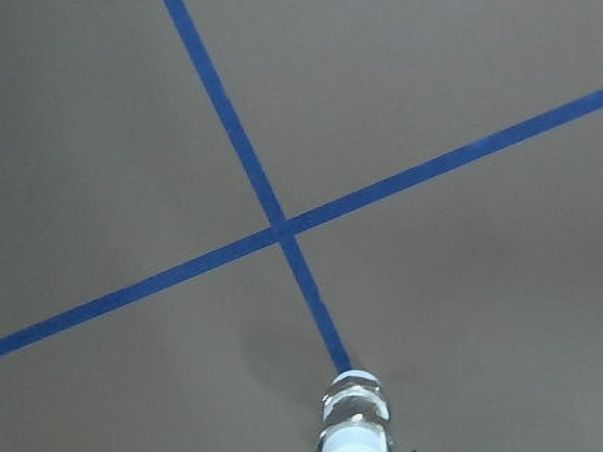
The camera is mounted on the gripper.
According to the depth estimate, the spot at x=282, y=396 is 402 mm from the camera.
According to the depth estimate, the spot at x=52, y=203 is 398 mm from the camera.
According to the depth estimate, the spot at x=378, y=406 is 358 mm from the camera.
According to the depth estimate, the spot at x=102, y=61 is 381 mm from the camera.
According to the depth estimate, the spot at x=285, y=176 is 380 mm from the camera.
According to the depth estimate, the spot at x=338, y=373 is 396 mm from the camera.
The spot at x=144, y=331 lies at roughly 405 mm from the camera.
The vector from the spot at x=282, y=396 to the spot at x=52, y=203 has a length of 179 mm.
